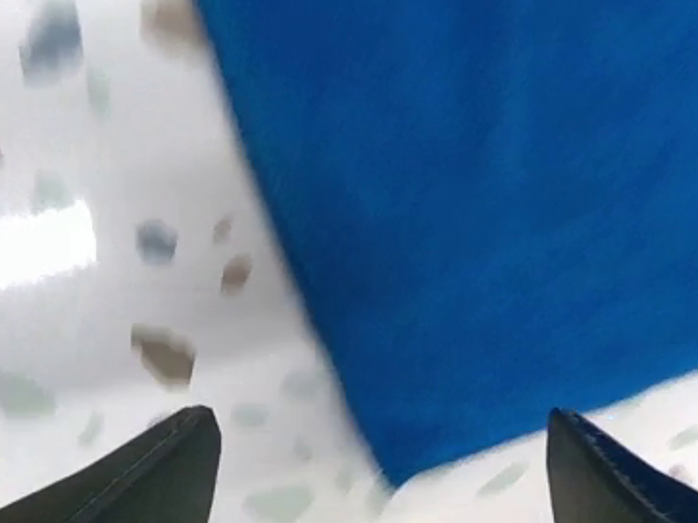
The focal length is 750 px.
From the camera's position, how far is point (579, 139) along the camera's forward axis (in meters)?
0.192

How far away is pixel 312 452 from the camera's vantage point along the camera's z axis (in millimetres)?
216

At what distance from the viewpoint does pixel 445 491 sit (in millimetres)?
229

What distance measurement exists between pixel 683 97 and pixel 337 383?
121mm

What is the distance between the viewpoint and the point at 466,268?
0.655ft

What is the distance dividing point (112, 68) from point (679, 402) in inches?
7.61

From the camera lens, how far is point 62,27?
6.59 inches

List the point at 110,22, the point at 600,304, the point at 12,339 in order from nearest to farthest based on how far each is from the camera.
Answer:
the point at 110,22 < the point at 12,339 < the point at 600,304

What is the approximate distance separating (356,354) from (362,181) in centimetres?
4.9

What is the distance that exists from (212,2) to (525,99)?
0.077 m

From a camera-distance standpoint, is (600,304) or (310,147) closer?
(310,147)

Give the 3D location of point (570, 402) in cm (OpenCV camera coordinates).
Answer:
(6.8, 4.4, 22.4)

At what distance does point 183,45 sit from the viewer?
173mm

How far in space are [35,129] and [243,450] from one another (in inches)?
3.88

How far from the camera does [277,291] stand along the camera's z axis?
0.197 metres

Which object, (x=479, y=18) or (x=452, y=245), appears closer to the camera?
(x=479, y=18)

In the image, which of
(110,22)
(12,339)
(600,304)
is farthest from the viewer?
(600,304)

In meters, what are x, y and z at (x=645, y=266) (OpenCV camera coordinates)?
(0.086, 0.001, 0.210)

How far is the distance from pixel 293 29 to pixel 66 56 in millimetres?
49

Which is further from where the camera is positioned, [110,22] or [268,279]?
[268,279]

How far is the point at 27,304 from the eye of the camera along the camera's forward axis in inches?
7.35

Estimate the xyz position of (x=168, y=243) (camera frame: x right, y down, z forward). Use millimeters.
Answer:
(-43, -4, 187)

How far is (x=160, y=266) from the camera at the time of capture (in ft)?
0.620
